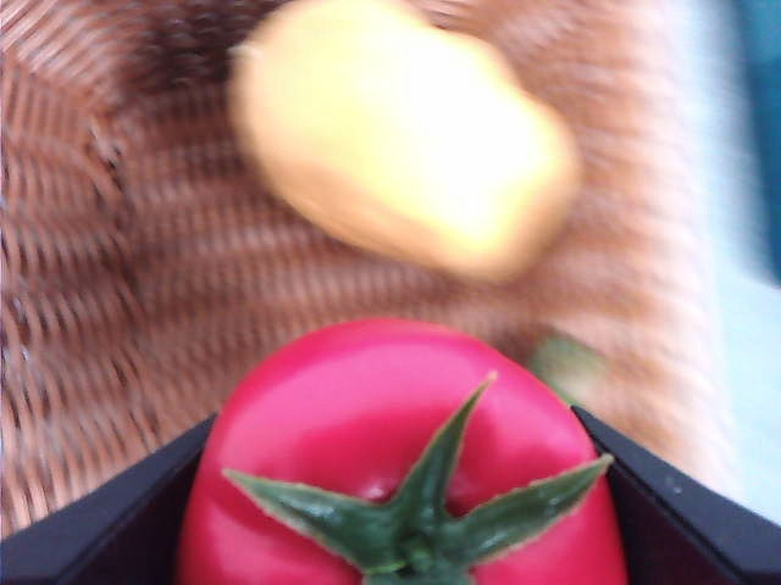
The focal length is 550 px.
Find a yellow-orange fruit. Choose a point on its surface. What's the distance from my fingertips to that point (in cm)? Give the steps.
Where the fingertips would meet: at (404, 426), depth ≈ 12.3 cm
Yellow-orange fruit: at (403, 152), depth ≈ 13.4 cm
Forward = object depth − fingertip depth = 13.4 − 12.3 = 1.1 cm
Right of the fingertips ≈ 0.0 cm
Down from the fingertips ≈ -6.4 cm
Total distance = √(forward² + right² + down²) = √(1.1² + 0.0² + (-6.4)²) = 6.5 cm
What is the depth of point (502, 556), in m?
0.09
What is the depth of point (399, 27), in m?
0.13
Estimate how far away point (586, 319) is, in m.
0.17
